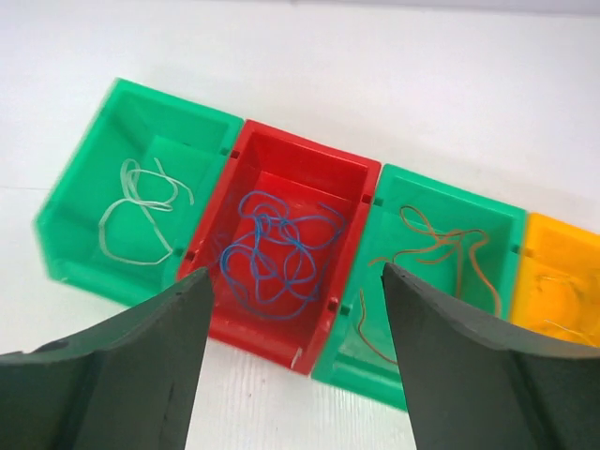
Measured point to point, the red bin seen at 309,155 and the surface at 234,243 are 112 mm apart.
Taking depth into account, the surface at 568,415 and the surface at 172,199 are 354 mm apart.
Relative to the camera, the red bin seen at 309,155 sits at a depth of 307 mm.
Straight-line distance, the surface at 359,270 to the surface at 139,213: 225 mm.
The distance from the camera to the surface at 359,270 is 272 mm.
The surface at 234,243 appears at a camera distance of 351 mm.
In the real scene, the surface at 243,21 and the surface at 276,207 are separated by 237 mm, point to point.
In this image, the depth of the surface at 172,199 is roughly 360 mm.
